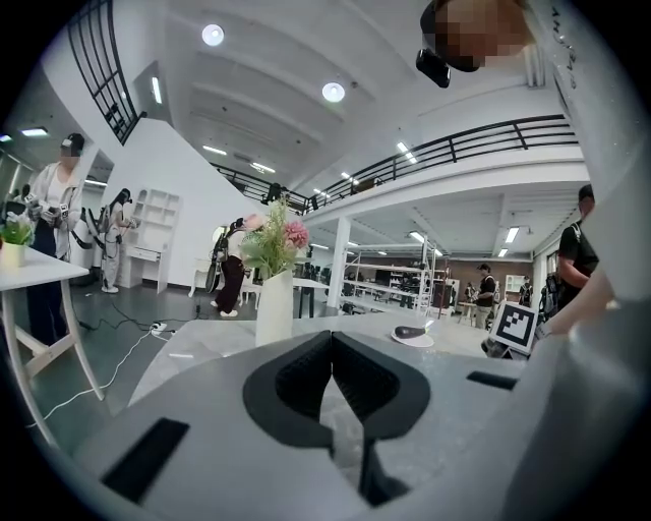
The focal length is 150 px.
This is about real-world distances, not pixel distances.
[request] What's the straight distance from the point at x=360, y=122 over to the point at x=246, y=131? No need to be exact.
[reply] The distance is about 438 centimeters.
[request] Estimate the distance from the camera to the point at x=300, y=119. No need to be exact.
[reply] Looks like 435 centimeters.
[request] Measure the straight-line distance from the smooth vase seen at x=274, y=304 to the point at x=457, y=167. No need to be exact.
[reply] They're about 297 centimeters apart.
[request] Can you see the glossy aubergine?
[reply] No
